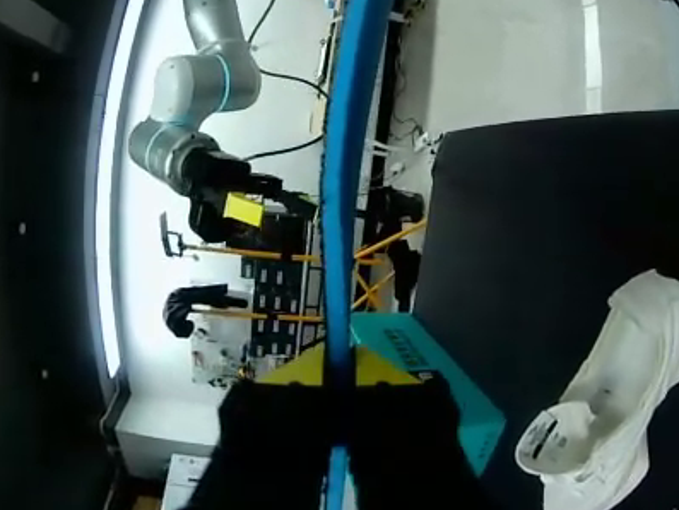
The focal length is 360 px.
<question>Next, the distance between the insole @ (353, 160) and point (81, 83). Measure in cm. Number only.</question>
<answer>334.6</answer>
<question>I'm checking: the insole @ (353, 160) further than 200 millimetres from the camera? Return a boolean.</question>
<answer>False</answer>
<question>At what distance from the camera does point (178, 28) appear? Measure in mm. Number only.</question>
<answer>2535</answer>
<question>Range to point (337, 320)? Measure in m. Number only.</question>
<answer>0.096</answer>
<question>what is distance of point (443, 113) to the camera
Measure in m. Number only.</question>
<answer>2.228</answer>
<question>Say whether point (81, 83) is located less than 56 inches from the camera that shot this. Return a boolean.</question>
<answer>False</answer>
